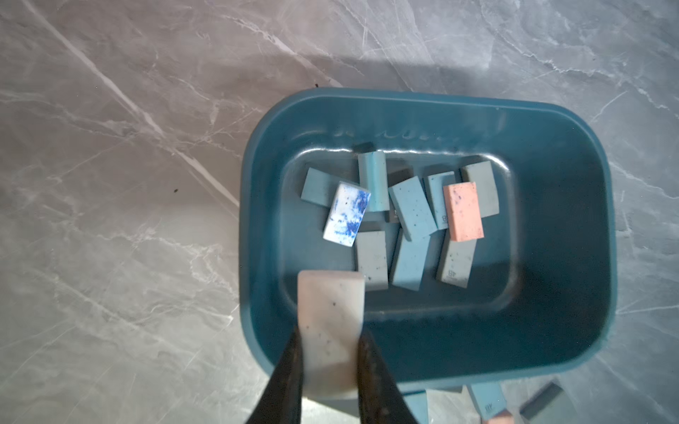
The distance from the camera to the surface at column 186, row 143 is 18.8 cm.
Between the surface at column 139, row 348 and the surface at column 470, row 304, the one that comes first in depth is the surface at column 139, row 348.
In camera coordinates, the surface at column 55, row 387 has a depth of 16.9 cm.
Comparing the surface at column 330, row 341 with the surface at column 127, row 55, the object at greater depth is the surface at column 127, row 55.
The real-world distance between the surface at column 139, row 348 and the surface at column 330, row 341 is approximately 17.8 cm.
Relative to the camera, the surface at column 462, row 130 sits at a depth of 18.2 cm.
